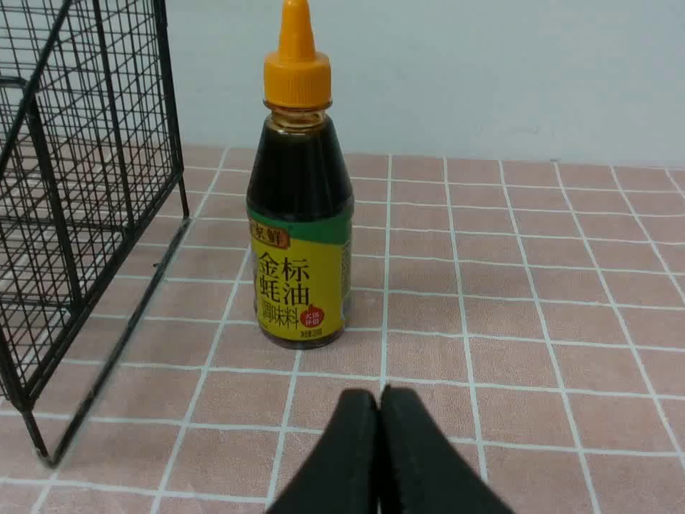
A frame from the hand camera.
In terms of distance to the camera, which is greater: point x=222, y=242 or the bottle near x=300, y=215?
It's point x=222, y=242.
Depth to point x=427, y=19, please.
I'd estimate 54.5 cm.
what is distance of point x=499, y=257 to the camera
I'd say 47.8 cm.
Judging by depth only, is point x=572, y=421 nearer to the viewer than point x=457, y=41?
yep
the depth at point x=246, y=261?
Point x=246, y=261 sits about 46.6 cm away.
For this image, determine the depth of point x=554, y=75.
Somewhere near 56.6 cm.
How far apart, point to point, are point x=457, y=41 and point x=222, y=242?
Looks like 26.5 cm.
